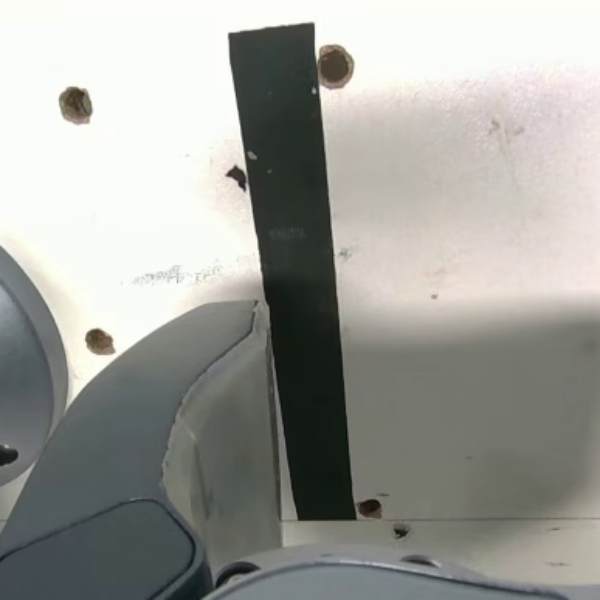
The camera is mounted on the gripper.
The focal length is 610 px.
**Question:** gripper aperture needed for the strip, in millimeters?
**Answer:** 20 millimetres

**Question:** How far back from the lens is the strip, in millimeters?
**Answer:** 167 millimetres

**Question:** The strip — real length, in millimeters?
**Answer:** 149 millimetres

